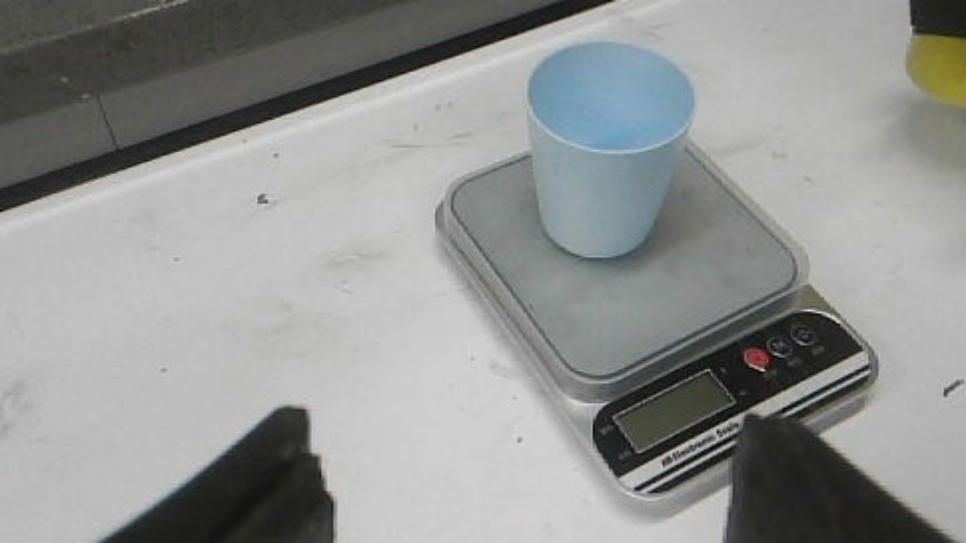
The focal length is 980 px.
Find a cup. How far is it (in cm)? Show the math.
Position in the image: (611, 104)
Edges: (610, 42), (610, 256)
Size in pixels = 256 - 42 = 214 px
Real size ~ 9.9 cm
Depth = focal length * real size / size in pixels = 980 * 9.9 / 214 = 45.3 cm
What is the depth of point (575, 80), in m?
0.45
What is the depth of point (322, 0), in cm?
54.3
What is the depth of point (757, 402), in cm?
44.0
